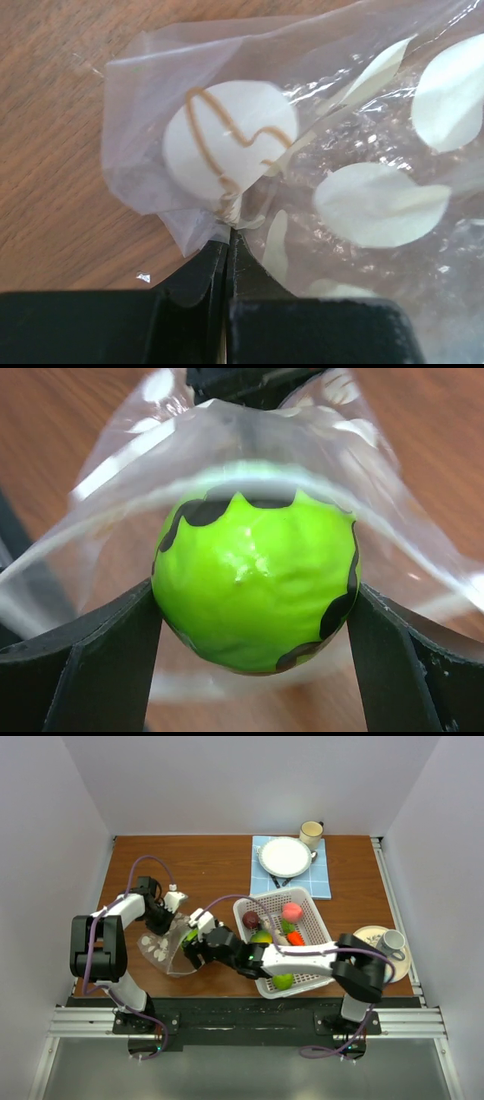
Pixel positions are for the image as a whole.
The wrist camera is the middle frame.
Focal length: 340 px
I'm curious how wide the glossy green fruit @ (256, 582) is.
7.5 centimetres.
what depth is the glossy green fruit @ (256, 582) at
10.2 centimetres.
